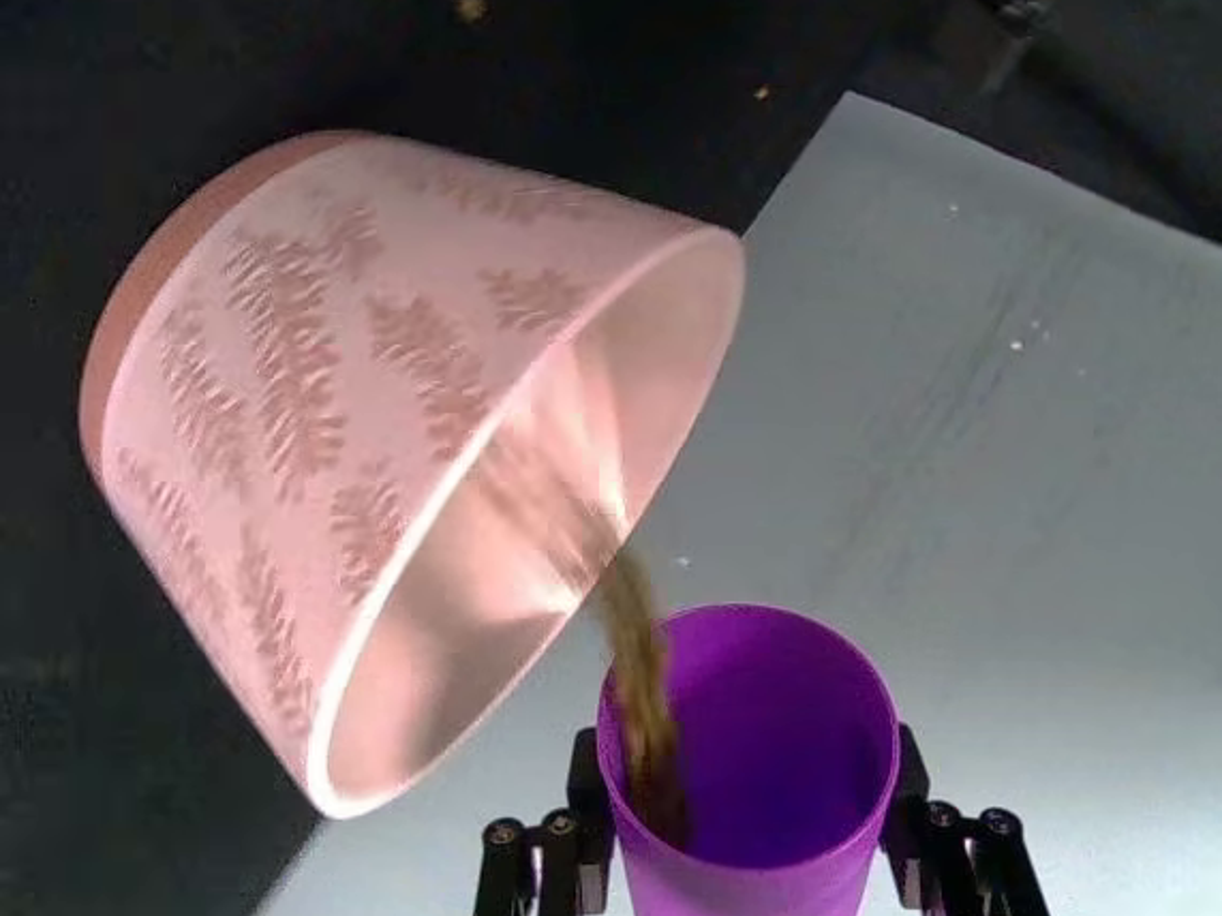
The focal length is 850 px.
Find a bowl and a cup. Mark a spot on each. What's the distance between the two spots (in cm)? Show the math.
Bowl: at (409, 429), depth ≈ 11.3 cm
Cup: at (747, 758), depth ≈ 16.9 cm
Offset across the image ≈ 8.2 cm
Depth offset = 16.9 − 11.3 = 5.6 cm
Straight-line distance = √(offset across the image² + depth offset²) = √(8.2² + 5.6²) = 9.9 cm
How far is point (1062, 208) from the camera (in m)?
0.78
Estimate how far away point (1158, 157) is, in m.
0.68
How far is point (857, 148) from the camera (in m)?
0.81
